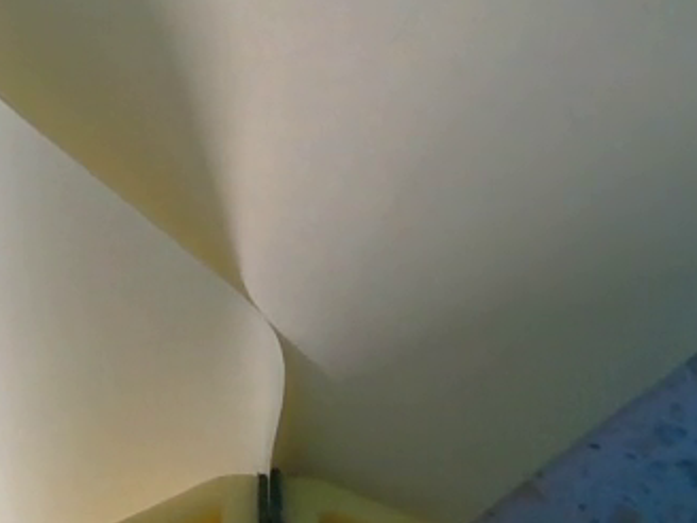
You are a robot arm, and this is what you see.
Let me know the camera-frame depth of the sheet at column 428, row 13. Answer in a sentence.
The estimated depth of the sheet at column 428, row 13 from the camera is 3.1 in.
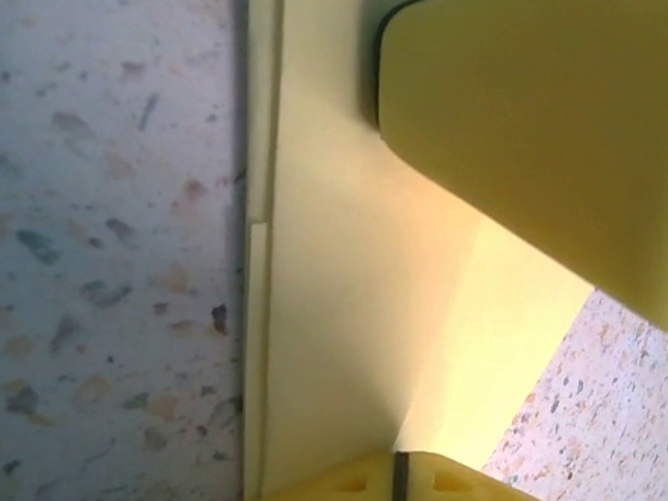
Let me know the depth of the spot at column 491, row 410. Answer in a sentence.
The estimated depth of the spot at column 491, row 410 from the camera is 4.2 in.
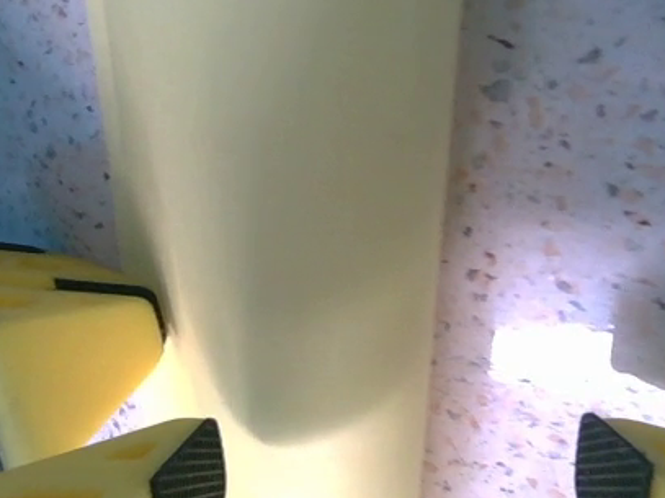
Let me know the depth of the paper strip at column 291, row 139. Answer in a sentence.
The estimated depth of the paper strip at column 291, row 139 from the camera is 3.5 in.
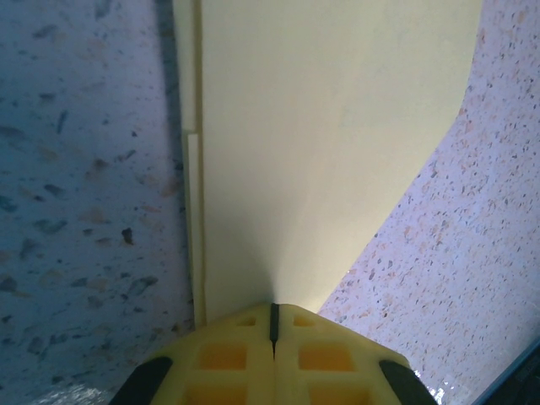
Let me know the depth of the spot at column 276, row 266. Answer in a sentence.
The estimated depth of the spot at column 276, row 266 from the camera is 3.4 in.
